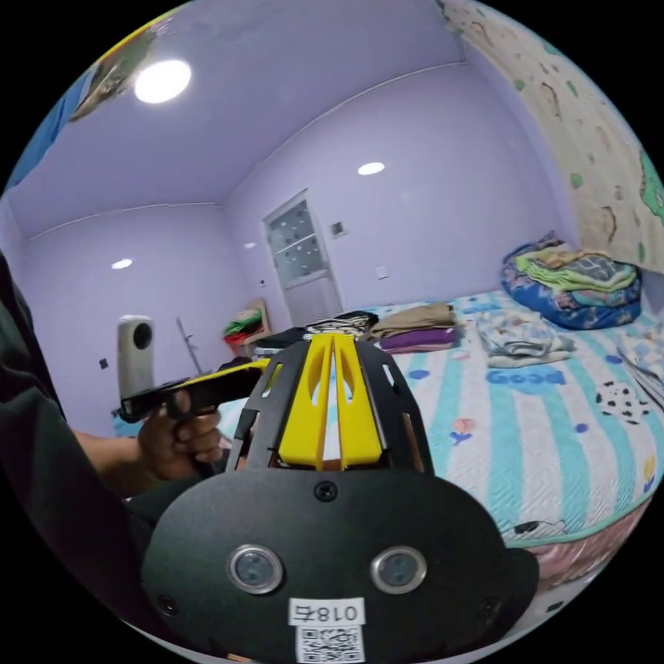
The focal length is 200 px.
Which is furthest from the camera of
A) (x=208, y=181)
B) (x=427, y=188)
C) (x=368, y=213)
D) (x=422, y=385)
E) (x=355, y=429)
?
(x=208, y=181)

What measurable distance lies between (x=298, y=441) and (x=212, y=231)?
341.7cm

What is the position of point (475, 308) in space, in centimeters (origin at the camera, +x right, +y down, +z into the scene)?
(86.8, -14.2, 104.2)

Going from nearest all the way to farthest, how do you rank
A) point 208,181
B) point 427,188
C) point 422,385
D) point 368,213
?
point 422,385, point 427,188, point 368,213, point 208,181

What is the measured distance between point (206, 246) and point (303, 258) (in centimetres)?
156.8

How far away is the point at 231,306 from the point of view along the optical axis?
2698 millimetres

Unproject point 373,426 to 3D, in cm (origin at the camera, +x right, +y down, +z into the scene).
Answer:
(1.5, 3.4, 6.7)

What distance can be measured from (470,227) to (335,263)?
50.14 inches

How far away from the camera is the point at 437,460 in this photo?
290 mm

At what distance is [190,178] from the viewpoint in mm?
1762

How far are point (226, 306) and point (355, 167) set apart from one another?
2355 millimetres

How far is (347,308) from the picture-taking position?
82.04 inches

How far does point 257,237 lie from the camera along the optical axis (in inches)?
96.73

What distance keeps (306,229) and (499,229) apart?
1.829 metres

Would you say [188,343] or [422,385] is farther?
[188,343]

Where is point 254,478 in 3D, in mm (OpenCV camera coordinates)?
(-22, 40, 45)

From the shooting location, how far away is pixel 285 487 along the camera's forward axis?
4.4 centimetres

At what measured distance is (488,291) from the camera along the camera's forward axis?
50.58 inches

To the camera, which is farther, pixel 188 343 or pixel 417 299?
pixel 188 343

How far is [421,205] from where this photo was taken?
1.361 metres

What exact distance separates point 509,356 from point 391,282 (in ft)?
4.443

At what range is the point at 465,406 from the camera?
39.7 centimetres

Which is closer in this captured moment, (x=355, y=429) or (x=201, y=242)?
(x=355, y=429)
